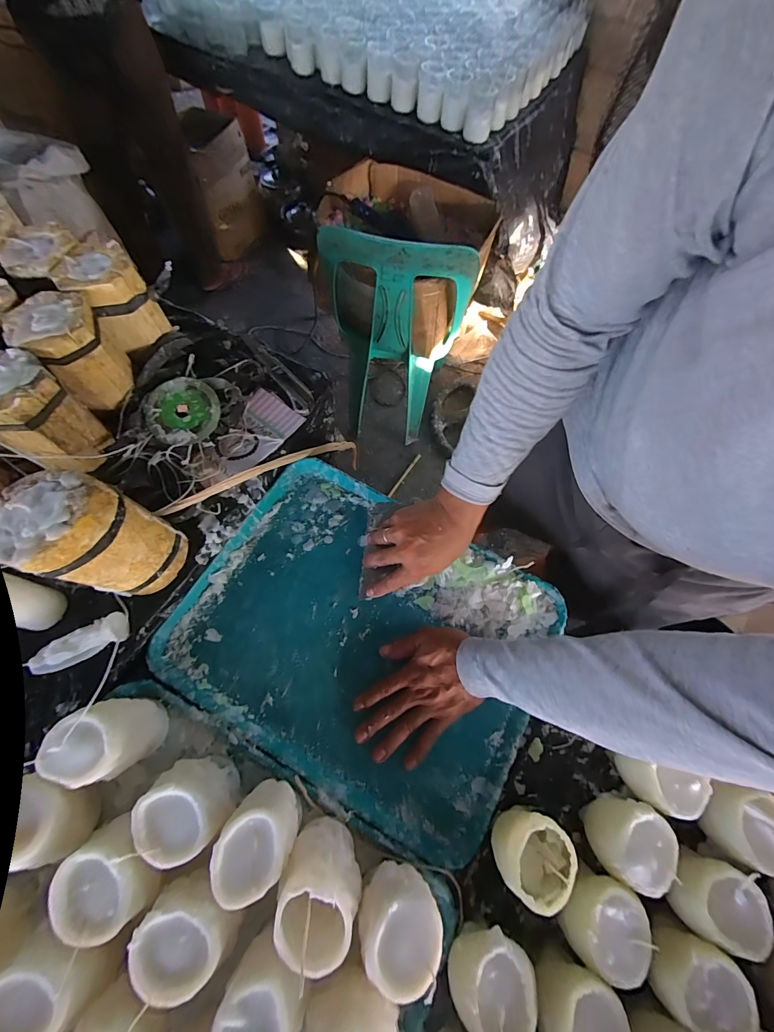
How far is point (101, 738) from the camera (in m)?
0.352
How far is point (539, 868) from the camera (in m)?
0.365
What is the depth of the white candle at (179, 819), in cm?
37.2
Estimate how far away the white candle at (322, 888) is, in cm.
35.3
